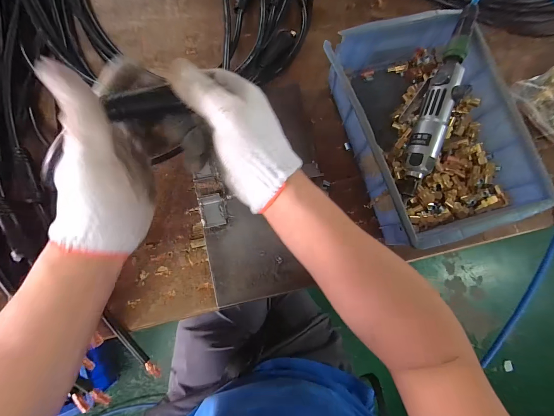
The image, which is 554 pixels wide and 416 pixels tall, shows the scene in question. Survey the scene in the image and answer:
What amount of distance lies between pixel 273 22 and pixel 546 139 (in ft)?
1.578

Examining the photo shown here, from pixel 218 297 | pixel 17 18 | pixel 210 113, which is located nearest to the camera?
pixel 210 113

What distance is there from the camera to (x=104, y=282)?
0.241 m

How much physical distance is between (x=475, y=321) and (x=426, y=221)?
1.067 meters

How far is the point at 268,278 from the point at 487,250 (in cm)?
126.1

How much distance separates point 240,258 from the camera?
35.0 centimetres

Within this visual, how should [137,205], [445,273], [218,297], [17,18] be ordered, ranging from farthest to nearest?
[445,273]
[17,18]
[218,297]
[137,205]

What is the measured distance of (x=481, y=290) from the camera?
111.6cm

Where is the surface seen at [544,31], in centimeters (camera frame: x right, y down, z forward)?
(50.0, -33.0, 49.3)

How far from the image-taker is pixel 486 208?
0.367 m

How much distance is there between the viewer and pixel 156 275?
0.355 m

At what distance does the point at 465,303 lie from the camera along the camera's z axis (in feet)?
3.609

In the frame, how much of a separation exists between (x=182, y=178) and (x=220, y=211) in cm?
7.8

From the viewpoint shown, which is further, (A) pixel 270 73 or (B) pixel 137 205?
(A) pixel 270 73

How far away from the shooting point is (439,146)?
1.142 ft

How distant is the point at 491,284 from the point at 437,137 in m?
1.144

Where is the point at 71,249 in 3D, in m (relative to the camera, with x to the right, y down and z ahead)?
(-0.161, 0.033, 0.208)

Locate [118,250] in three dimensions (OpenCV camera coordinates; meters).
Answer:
(-0.139, 0.038, 0.233)

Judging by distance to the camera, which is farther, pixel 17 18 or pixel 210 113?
pixel 17 18

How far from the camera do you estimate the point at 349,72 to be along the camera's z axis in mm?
392

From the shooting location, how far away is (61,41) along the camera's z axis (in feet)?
1.278

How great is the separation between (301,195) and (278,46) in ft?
0.954

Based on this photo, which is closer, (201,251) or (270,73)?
(201,251)
